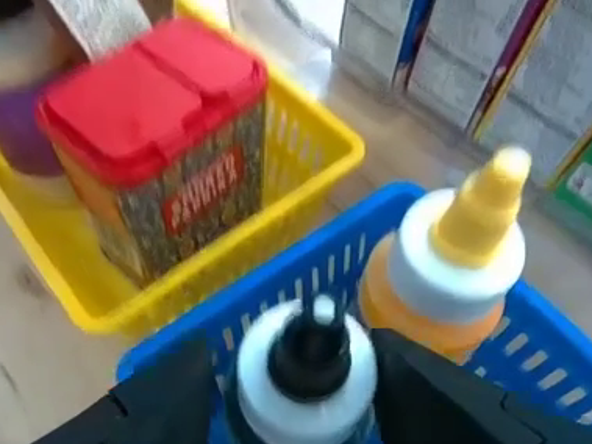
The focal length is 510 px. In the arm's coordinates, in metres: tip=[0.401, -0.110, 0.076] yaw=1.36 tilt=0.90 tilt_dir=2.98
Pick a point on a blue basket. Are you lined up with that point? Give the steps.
Blue basket: at (539, 357)
Spot straight below the gripper: (303, 357)
Offset right in the image: about 0.073 m
Offset up in the image: about 0.017 m
Image right, in the arm's axes = (cos(yaw), sin(yaw)) = (cos(1.36), sin(1.36)) = (0.209, 0.978)
Image up, in the arm's axes = (-sin(yaw), cos(yaw)) = (-0.978, 0.209)
Move = offset right * image right + offset up * image up = 0.073 * (0.209, 0.978) + 0.017 * (-0.978, 0.209) = (-0.001, 0.075) m
Goal = tip + move = (0.401, -0.110) + (-0.001, 0.075) = (0.400, -0.035) m
Length of the move = sqrt((-0.001)^2 + 0.075^2) = 0.075 m
Lined up (within 0.02 m)? 0.075 >= 0.02, so no
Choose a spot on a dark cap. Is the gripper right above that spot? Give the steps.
Dark cap: at (310, 352)
Spot straight below the gripper: (303, 357)
Offset right in the image: about 0.000 m
Offset up in the image: about -0.009 m
Image right, in the arm's axes = (cos(yaw), sin(yaw)) = (cos(1.36), sin(1.36)) = (0.209, 0.978)
Image up, in the arm's axes = (-sin(yaw), cos(yaw)) = (-0.978, 0.209)
Move = offset right * image right + offset up * image up = 0.000 * (0.209, 0.978) + (-0.009) * (-0.978, 0.209) = (0.009, -0.002) m
Goal = tip + move = (0.401, -0.110) + (0.009, -0.002) = (0.410, -0.112) m
Length of the move = sqrt(0.009^2 + (-0.002)^2) = 0.009 m
Lined up (within 0.02 m)? 0.009 < 0.02, so yes
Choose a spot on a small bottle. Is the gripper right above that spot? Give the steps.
Small bottle: at (445, 266)
Spot straight below the gripper: (303, 357)
Offset right in the image: about 0.030 m
Offset up in the image: about 0.015 m
Image right, in the arm's axes = (cos(yaw), sin(yaw)) = (cos(1.36), sin(1.36)) = (0.209, 0.978)
Image up, in the arm's axes = (-sin(yaw), cos(yaw)) = (-0.978, 0.209)
Move = offset right * image right + offset up * image up = 0.030 * (0.209, 0.978) + 0.015 * (-0.978, 0.209) = (-0.008, 0.032) m
Goal = tip + move = (0.401, -0.110) + (-0.008, 0.032) = (0.393, -0.078) m
Length of the move = sqrt((-0.008)^2 + 0.032^2) = 0.033 m
Lined up (within 0.02 m)? 0.033 >= 0.02, so no
